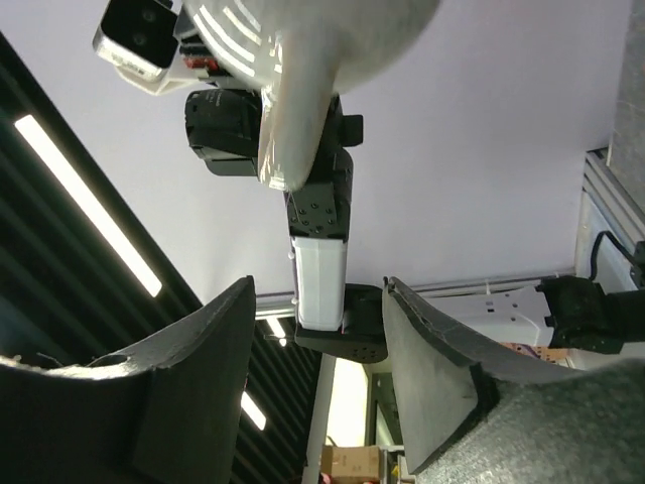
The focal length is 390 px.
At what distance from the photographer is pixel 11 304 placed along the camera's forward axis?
172.2 cm

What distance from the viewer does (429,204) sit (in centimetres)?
79.1

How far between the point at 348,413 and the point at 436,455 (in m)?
4.192

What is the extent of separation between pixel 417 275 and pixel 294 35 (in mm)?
857

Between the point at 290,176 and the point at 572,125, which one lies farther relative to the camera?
the point at 572,125

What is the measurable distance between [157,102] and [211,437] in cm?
74.0

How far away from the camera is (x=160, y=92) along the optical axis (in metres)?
0.266

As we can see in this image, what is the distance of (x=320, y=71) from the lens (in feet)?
0.389

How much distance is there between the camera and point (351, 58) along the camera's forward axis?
0.404ft

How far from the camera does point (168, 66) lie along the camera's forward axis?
250 millimetres

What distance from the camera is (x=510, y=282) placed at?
0.886m

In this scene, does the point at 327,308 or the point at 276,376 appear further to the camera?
the point at 276,376

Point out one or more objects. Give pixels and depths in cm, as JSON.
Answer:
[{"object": "cream mug", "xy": [323, 62], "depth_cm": 11.7}]

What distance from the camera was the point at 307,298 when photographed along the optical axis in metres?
0.454

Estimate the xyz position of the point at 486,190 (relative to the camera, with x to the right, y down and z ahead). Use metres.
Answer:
(0.315, -0.102, 0.753)

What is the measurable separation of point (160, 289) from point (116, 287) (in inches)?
13.65

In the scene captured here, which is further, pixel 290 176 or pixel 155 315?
pixel 155 315

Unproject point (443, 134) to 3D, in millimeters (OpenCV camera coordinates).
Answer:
(214, -191, 691)
